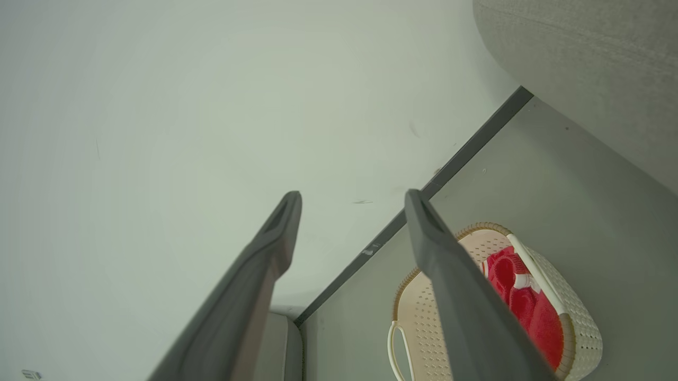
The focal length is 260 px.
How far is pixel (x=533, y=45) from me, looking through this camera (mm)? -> ~231 mm
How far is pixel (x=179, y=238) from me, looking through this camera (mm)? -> ~806 mm
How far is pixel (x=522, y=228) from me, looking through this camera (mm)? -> ~491 mm
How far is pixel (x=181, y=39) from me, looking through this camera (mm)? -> ~438 mm
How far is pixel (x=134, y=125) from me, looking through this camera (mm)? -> ~537 mm
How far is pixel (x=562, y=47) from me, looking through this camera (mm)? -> ~196 mm
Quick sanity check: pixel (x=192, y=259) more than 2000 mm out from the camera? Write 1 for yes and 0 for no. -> 0
